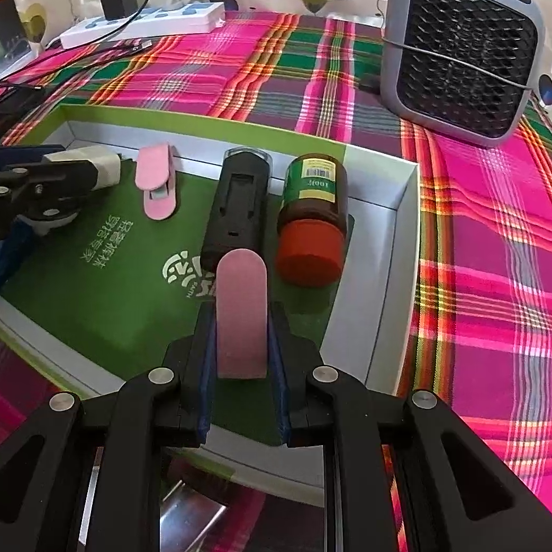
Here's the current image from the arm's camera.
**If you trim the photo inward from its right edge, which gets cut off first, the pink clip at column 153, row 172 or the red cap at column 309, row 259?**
the red cap

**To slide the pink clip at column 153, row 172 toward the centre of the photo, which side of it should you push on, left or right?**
left

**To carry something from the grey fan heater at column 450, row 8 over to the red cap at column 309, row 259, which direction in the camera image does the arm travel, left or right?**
left

